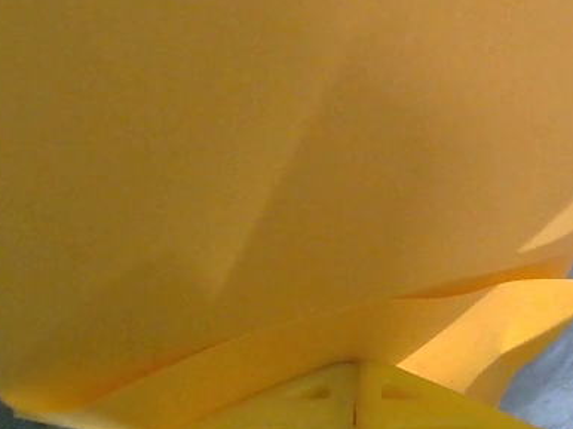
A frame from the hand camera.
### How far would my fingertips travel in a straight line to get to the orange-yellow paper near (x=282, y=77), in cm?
5.8 cm

